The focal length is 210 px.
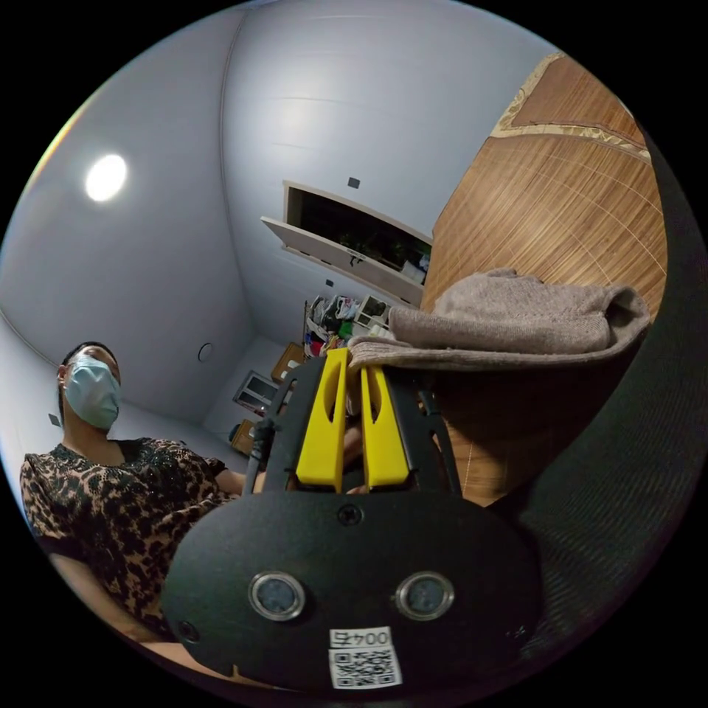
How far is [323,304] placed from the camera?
3043mm

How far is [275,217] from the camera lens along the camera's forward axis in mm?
2231

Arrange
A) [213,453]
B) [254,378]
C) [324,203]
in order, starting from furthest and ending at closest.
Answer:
[254,378], [213,453], [324,203]

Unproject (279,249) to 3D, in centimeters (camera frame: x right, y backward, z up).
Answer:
(-107.3, -268.5, 165.1)

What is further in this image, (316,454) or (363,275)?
(363,275)

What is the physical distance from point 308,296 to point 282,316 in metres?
1.11

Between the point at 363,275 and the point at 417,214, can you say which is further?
the point at 363,275

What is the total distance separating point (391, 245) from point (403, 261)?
344mm

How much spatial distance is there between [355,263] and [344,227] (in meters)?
1.12

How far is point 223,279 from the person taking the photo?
316.0cm

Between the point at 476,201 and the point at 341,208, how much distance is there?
7.039 ft

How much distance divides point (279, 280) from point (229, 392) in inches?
128.77

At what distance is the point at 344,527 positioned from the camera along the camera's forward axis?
0.04 meters

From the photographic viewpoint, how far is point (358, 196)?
1.69 m

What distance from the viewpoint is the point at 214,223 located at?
88.24 inches

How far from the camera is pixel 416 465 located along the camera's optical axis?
6.2 cm

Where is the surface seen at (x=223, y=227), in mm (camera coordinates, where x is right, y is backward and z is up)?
(-2014, -2451, 2092)

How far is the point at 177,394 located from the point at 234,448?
1781 millimetres

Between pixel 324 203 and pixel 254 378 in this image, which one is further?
pixel 254 378

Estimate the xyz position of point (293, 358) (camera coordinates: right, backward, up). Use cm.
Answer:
(-136.0, -467.6, 8.4)

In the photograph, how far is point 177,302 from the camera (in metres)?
2.40

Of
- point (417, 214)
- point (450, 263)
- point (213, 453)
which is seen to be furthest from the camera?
point (213, 453)

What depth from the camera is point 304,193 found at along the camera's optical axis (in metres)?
2.01
